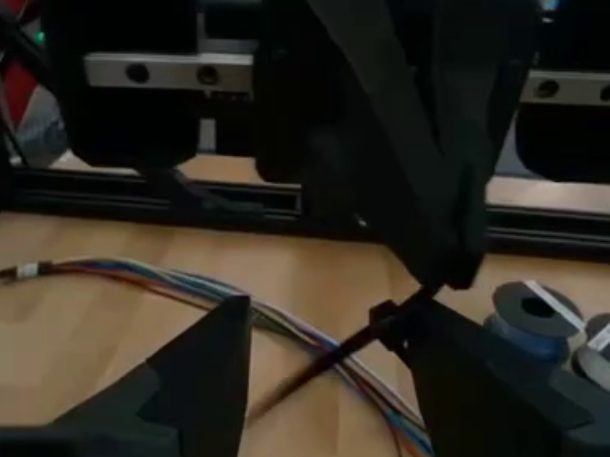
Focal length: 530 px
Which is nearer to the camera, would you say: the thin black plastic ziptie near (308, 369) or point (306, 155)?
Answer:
point (306, 155)
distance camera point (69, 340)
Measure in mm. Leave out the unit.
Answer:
407
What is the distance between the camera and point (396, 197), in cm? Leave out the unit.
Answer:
10.9
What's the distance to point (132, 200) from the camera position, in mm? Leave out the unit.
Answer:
560
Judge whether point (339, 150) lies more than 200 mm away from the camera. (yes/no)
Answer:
no
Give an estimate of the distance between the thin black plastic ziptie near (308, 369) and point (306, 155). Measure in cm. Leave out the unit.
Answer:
27.0
